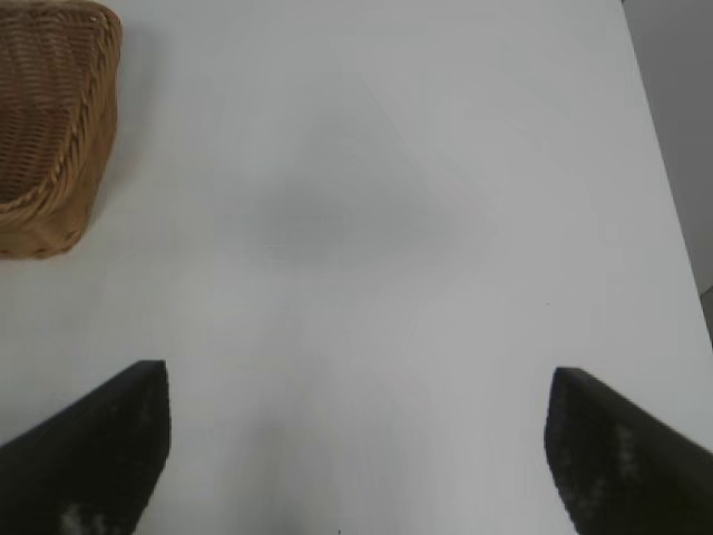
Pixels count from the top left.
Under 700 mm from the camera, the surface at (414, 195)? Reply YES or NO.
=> YES
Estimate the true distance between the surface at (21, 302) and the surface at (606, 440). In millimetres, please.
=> 389 mm
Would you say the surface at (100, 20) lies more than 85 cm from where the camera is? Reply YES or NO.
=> NO
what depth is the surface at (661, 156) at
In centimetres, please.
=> 47.7 cm
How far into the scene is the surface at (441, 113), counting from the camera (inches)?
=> 19.8 in
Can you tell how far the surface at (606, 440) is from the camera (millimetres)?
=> 98 mm
